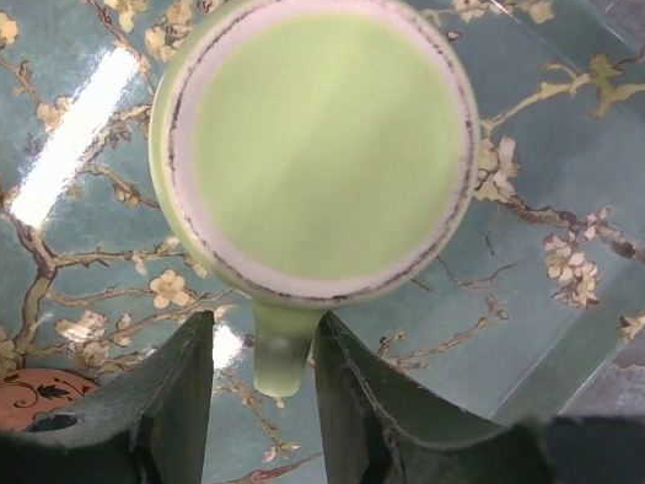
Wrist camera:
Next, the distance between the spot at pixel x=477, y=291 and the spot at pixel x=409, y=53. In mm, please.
The direct distance between the spot at pixel x=477, y=291 and the spot at pixel x=409, y=53 works out to 137 millimetres.
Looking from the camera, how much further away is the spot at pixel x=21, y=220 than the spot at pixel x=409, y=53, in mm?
Behind the spot at pixel x=409, y=53, at a greater camera distance, sits the spot at pixel x=21, y=220, by 94 millimetres.
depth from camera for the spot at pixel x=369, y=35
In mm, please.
The depth at the spot at pixel x=369, y=35 is 94 millimetres.
